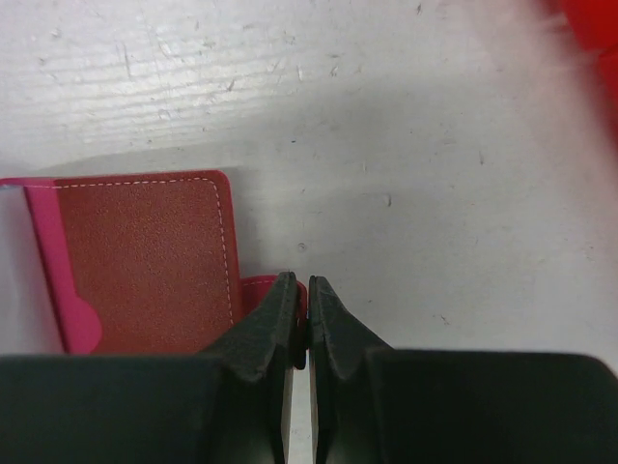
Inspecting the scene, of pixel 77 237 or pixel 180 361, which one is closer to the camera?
pixel 180 361

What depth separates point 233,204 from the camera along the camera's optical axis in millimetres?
147

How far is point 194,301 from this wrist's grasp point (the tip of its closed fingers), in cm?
3.9

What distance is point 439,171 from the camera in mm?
161

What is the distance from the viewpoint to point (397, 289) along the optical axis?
6.82 inches

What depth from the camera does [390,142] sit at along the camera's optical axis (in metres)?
0.16

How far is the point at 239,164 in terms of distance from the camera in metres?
0.15

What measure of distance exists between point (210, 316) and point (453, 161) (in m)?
0.11

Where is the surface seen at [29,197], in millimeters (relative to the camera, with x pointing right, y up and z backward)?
(-98, 12, -145)

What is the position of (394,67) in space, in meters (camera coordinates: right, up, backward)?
(0.031, 0.059, -0.150)

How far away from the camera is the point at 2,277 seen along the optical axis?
0.15 meters

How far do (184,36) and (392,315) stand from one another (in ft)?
0.43

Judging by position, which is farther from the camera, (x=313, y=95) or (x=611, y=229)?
(x=611, y=229)

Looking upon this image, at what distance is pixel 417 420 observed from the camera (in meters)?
0.03

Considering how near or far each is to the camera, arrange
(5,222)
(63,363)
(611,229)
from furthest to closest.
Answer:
(611,229) → (5,222) → (63,363)

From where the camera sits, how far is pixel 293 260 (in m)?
0.17

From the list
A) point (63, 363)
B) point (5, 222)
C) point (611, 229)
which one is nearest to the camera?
point (63, 363)

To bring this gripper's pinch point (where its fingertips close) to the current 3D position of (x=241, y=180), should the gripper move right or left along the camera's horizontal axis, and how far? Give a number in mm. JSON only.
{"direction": "left", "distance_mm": 22}

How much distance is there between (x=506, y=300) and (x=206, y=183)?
13.3 cm

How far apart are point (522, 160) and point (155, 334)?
15.5 centimetres

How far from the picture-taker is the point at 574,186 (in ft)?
0.55

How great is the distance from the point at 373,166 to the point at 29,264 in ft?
0.42

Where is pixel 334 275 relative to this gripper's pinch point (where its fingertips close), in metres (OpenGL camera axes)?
(0.013, 0.000, -0.020)

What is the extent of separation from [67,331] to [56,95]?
8.6cm

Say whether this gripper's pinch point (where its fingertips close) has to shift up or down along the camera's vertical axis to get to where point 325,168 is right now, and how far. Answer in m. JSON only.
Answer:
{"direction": "up", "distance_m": 0.042}

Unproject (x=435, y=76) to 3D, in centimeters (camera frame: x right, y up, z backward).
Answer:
(4.6, 5.6, -15.2)

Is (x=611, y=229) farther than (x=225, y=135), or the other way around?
(x=611, y=229)
